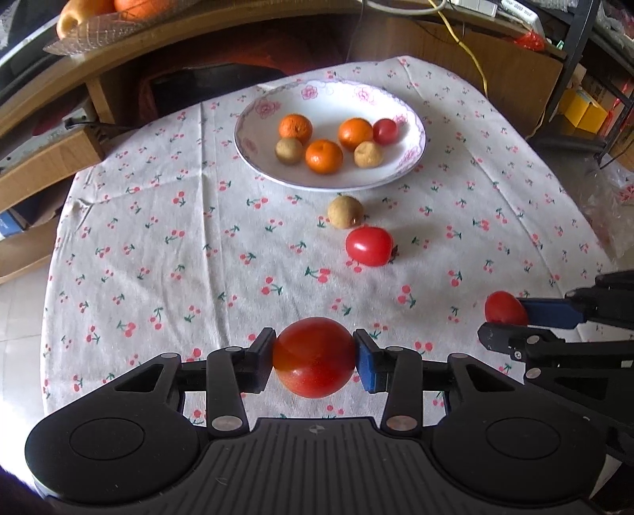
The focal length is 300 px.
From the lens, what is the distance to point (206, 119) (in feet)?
1.046

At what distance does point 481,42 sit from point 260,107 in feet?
1.285

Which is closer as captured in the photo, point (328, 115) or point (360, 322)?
point (360, 322)

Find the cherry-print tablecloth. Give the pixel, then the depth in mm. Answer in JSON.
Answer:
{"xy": [159, 237], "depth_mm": 238}

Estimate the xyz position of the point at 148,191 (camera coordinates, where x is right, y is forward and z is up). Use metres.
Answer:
(-0.171, 0.261, 0.077)

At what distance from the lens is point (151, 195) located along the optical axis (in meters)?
0.259

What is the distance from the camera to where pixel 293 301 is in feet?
0.698

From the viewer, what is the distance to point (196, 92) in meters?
0.379

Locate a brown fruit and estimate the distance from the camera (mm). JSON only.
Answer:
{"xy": [344, 212], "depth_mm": 222}

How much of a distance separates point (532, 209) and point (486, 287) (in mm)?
127

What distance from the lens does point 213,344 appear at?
0.196 meters

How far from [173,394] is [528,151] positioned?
1.411 feet

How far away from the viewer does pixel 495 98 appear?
0.422 meters

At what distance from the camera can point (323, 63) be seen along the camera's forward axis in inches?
17.20

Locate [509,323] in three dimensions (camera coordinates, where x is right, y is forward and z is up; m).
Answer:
(0.117, 0.150, -0.034)

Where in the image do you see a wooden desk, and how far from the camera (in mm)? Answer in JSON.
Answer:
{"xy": [119, 59], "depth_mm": 218}

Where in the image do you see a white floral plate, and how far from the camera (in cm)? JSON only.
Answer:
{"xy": [253, 115], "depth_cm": 27.6}

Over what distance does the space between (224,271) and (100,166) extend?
0.257 m

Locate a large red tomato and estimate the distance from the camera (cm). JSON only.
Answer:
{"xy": [315, 369], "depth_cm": 12.3}

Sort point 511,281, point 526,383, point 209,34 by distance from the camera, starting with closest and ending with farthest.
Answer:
point 526,383 < point 511,281 < point 209,34

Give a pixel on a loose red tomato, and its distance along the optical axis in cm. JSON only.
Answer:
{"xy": [369, 245], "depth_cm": 20.7}

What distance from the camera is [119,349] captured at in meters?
0.188

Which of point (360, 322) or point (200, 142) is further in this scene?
point (200, 142)
